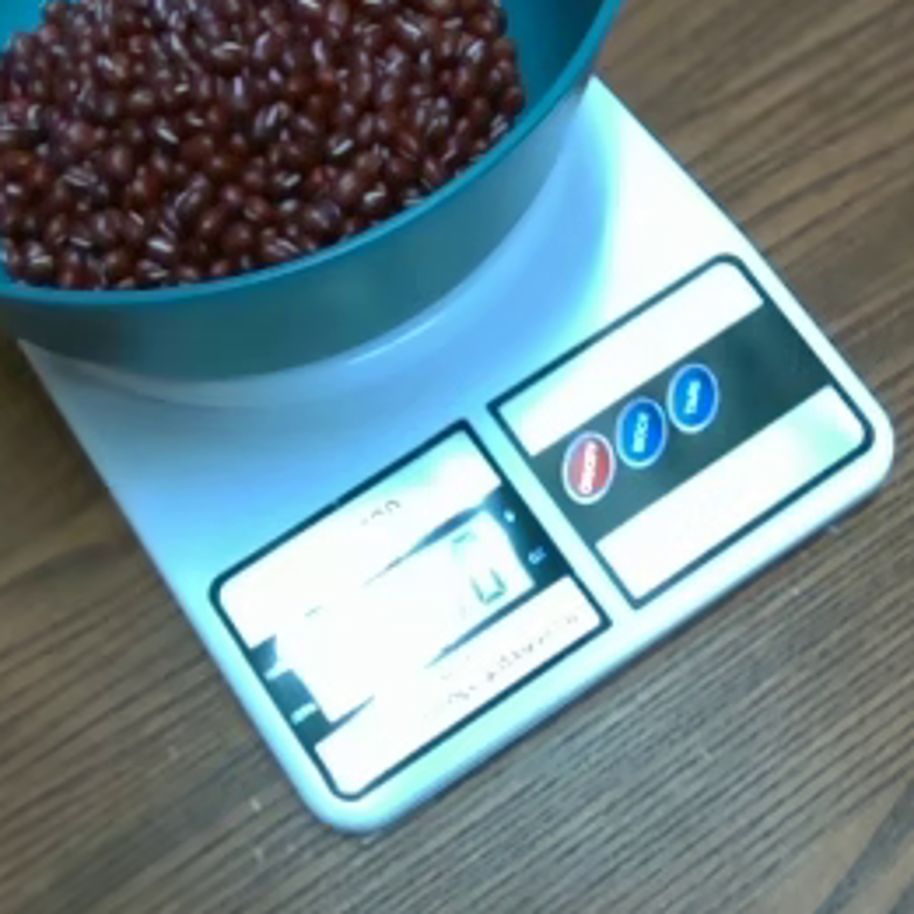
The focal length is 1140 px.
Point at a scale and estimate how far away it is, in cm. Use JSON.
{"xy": [439, 516], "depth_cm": 24.8}
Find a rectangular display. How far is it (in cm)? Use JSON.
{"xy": [418, 604], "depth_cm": 24.4}
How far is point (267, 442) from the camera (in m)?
0.26
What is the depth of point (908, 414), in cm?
26.8
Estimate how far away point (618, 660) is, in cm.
24.2
